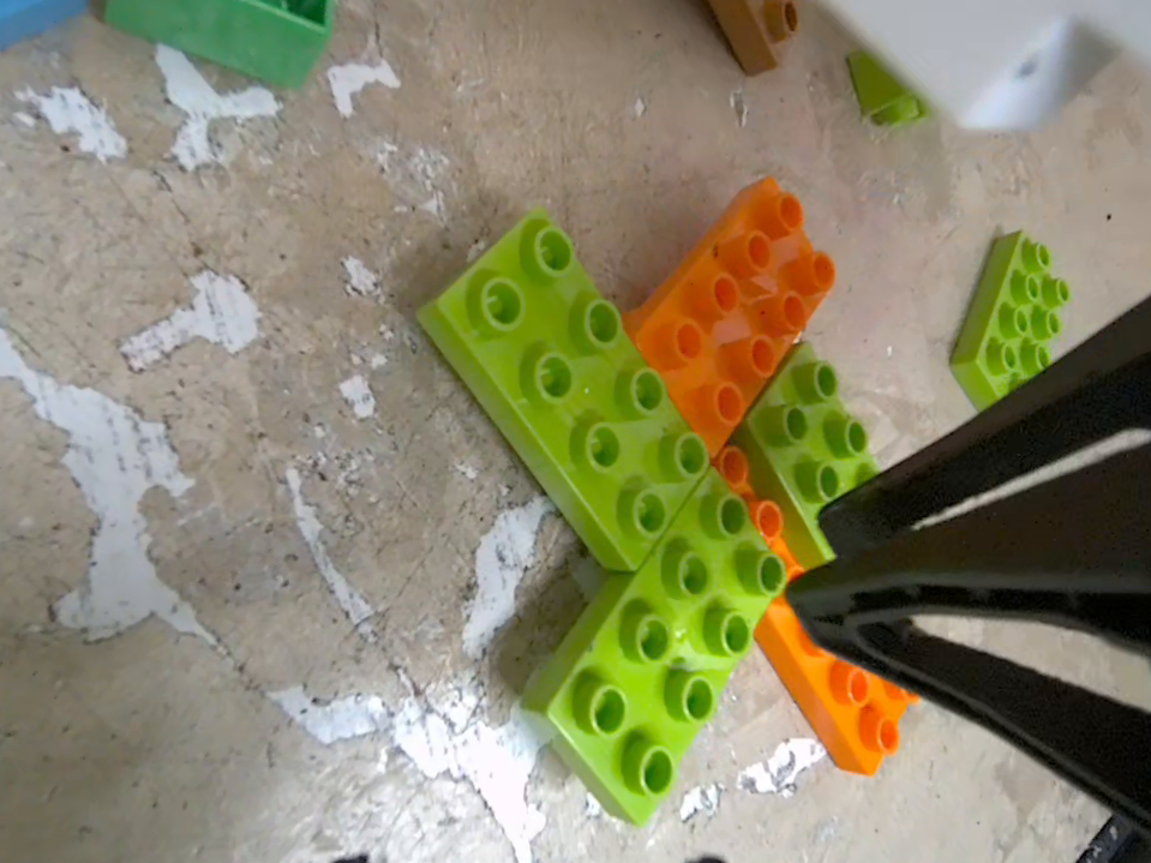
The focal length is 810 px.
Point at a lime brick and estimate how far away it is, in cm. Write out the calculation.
Location: (525, 325)
Opposite edges: (478, 259), (671, 519)
Size in the image = √((671 - 478)² + (519 - 259)²) = 324 px
True size ≈ 6.1 cm
Depth = focal length × true size / size in the image = 810 × 6.1 / 324 = 15.2 cm
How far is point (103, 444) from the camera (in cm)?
12.7
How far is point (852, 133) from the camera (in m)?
0.251
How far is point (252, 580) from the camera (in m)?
0.138
